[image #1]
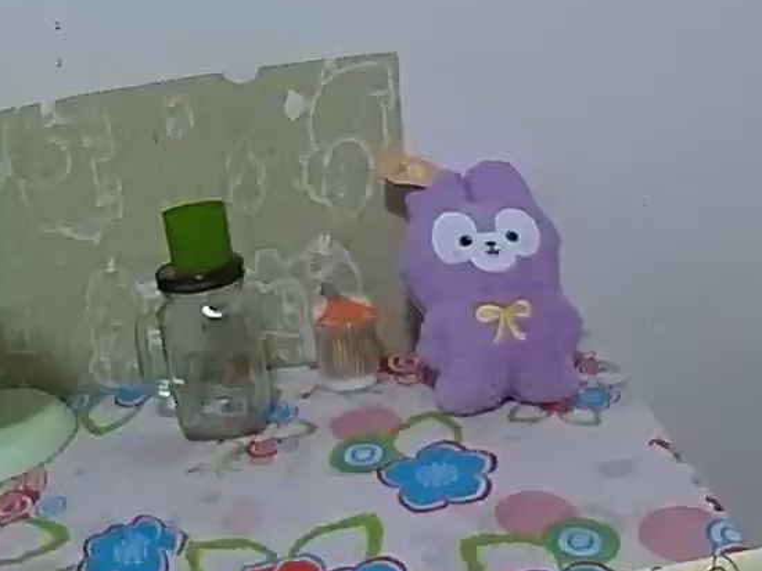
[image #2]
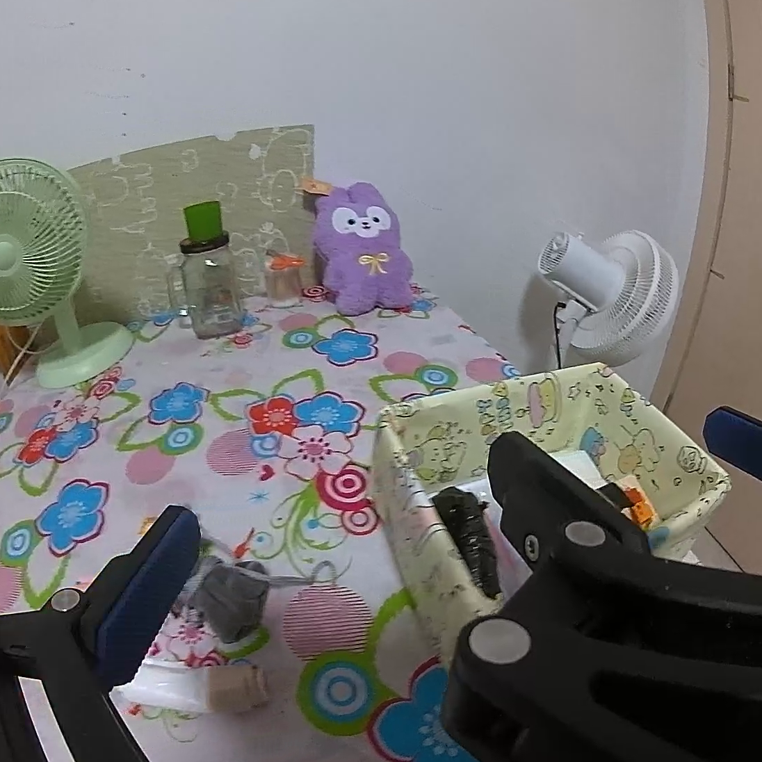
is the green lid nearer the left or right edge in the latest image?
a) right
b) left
b)
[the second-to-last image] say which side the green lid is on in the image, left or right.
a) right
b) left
b)
